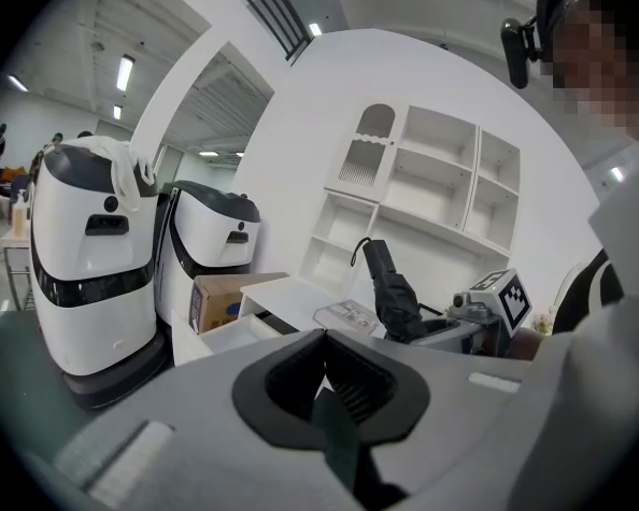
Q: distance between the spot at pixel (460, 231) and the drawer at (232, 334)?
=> Straight-line distance, the spot at pixel (460, 231) to the drawer at (232, 334): 104 centimeters.
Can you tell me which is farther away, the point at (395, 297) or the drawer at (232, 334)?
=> Looking at the point at (395, 297) and the drawer at (232, 334), the one further back is the drawer.
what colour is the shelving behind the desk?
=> White
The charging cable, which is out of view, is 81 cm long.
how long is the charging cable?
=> 81 cm
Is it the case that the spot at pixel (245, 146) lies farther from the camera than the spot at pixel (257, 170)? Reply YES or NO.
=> YES
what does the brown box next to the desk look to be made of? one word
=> Cardboard
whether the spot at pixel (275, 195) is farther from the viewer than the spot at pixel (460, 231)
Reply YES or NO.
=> YES
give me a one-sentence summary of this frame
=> A fisheye wrist view of an indoor room with two rounded robot-like machines on the left, a desk with an open drawer, shelving behind it, and part of a person at the upper right.
